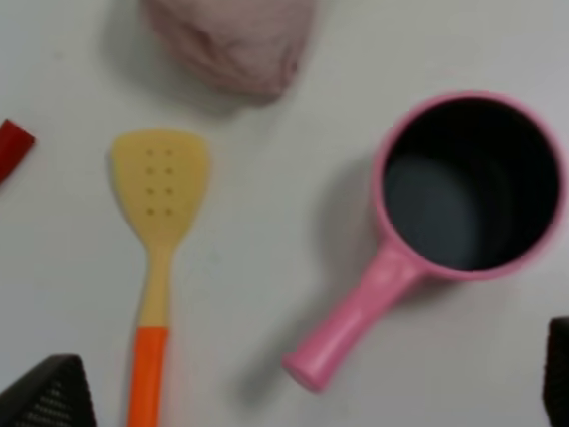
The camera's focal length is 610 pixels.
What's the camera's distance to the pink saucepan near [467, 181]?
Somewhere near 0.294 m.
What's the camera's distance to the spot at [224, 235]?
Somewhere near 0.313 m.
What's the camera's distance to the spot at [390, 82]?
Somewhere near 0.322 m.
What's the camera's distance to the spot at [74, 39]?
Somewhere near 0.339 m.
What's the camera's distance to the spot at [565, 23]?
Somewhere near 0.320 m.
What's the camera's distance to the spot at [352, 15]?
Somewhere near 0.331 m.
